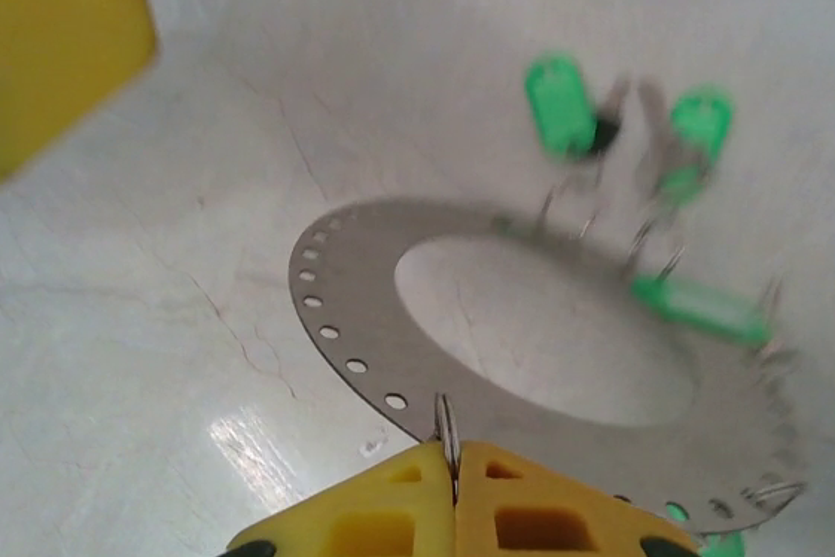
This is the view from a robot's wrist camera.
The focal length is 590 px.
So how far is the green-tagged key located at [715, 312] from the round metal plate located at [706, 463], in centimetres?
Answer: Just about 5.2 centimetres.
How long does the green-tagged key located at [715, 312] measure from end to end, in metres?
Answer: Looks like 0.050 metres.
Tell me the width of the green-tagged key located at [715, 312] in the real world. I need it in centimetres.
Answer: Roughly 1.5 centimetres.
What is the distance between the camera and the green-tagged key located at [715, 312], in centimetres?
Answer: Somewhere near 20.8 centimetres.
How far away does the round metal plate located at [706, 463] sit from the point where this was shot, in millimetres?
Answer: That's 191 millimetres.
